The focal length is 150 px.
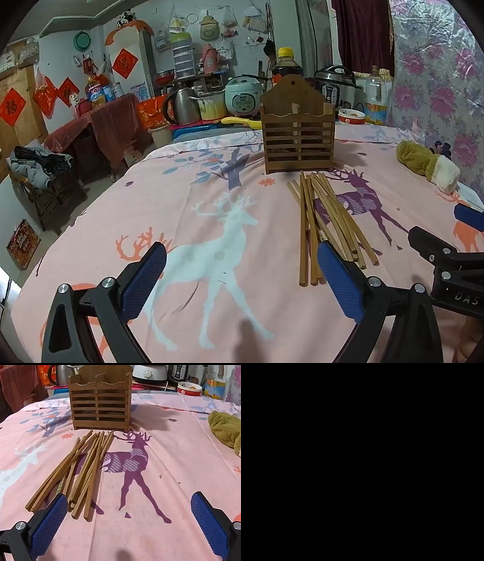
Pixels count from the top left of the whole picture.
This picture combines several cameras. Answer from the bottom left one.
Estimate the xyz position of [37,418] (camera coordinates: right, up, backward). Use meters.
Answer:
(-0.293, 0.148, -0.449)

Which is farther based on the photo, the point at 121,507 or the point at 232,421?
the point at 232,421

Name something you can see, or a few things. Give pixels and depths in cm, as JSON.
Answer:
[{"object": "bowl", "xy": [189, 389], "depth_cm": 53.6}, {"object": "slatted wooden utensil holder", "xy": [101, 397], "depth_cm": 31.5}, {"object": "pink deer-print cloth", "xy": [154, 539], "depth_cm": 15.2}]

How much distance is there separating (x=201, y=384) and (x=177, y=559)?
0.97 m

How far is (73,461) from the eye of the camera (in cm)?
25.7

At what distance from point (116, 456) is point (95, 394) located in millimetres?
154

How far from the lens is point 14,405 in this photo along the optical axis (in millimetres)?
1376

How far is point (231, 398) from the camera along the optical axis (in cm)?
52.5

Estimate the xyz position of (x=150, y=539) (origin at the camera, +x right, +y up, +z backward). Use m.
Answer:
(0.033, -0.087, -0.153)

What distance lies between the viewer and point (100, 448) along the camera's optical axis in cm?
28.0

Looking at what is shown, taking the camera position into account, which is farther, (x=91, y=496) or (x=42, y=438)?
(x=42, y=438)

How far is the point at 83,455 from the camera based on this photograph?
0.28 m

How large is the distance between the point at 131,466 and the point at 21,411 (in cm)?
60.1

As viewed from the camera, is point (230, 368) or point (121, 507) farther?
point (230, 368)

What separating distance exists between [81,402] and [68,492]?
220mm

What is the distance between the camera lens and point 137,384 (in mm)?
838

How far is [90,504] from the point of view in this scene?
189 mm

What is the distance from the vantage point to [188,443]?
11.77 inches
